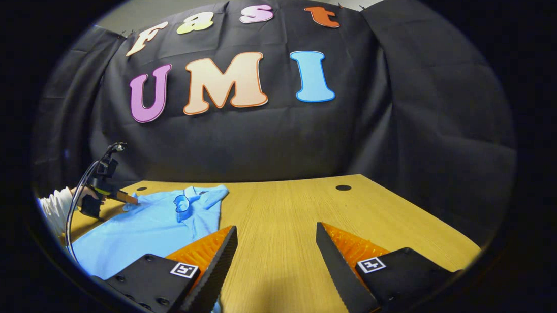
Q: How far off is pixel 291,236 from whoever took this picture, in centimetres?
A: 28.7 centimetres
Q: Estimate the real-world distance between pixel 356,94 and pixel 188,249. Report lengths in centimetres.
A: 76.3 centimetres
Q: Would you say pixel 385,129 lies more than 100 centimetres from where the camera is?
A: no
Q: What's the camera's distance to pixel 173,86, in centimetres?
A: 55.8 centimetres
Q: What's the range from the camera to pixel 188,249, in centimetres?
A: 8.6 centimetres
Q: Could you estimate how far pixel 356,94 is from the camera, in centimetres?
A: 60.6 centimetres
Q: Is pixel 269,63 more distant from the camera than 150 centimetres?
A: no
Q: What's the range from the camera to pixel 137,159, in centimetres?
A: 60.3 centimetres
